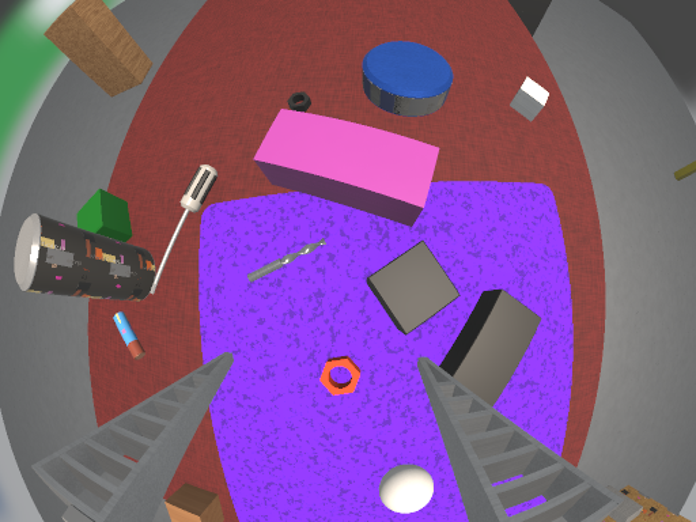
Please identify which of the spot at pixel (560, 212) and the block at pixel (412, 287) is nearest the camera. The block at pixel (412, 287).
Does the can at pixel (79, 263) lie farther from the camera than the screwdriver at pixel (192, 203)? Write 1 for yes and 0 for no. 0
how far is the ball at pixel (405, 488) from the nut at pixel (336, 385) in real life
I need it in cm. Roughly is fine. 10 cm.
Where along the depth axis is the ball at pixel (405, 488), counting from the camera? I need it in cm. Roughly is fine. 14 cm.
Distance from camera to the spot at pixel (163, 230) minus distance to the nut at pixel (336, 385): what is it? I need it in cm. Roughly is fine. 4 cm.
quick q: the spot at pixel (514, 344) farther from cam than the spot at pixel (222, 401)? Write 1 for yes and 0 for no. 0
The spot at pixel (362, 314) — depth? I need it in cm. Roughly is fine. 20 cm.
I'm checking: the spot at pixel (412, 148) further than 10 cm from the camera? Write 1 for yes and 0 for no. 1
